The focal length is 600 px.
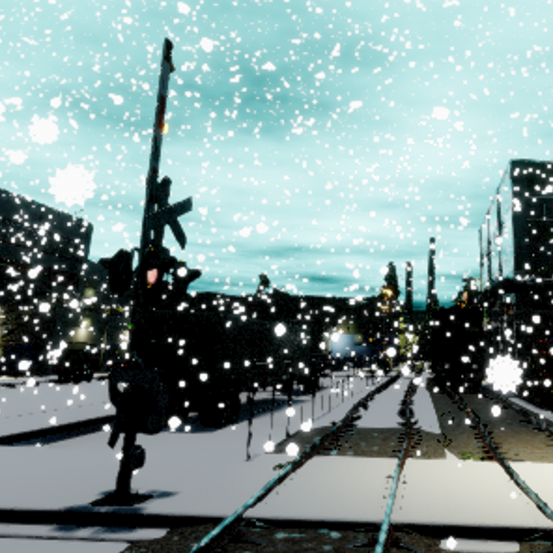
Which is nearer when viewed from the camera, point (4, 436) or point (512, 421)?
point (4, 436)

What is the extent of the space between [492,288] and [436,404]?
440 inches

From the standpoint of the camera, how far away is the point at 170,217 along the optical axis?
11018 millimetres

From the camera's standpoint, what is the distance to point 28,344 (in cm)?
5203

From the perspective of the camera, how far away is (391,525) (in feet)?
29.3

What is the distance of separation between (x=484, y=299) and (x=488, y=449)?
29622mm

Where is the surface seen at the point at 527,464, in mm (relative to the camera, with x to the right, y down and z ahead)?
(5617, 4087, 13227)

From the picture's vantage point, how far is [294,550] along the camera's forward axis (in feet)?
27.6

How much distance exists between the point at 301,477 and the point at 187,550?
4.07 metres

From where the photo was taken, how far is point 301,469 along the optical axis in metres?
13.0

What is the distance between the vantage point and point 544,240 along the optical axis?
36504 mm

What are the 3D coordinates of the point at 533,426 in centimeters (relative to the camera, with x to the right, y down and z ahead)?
(865, 496, 1973)

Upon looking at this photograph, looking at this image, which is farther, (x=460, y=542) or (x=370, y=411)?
(x=370, y=411)

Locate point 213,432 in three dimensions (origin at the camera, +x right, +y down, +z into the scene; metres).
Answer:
(-1.80, 5.09, 22.63)

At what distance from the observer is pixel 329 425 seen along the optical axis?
66.6ft

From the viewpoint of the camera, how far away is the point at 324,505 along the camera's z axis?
1007 cm

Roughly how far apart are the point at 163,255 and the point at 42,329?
1716 inches

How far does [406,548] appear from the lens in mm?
8187

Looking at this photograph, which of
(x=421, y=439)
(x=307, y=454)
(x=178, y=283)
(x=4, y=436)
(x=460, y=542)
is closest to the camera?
(x=460, y=542)

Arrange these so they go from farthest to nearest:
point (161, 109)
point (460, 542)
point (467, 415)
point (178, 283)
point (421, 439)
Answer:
1. point (467, 415)
2. point (421, 439)
3. point (178, 283)
4. point (161, 109)
5. point (460, 542)

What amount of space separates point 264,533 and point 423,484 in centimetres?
362

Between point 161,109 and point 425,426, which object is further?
point 425,426

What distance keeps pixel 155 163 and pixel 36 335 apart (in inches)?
1749
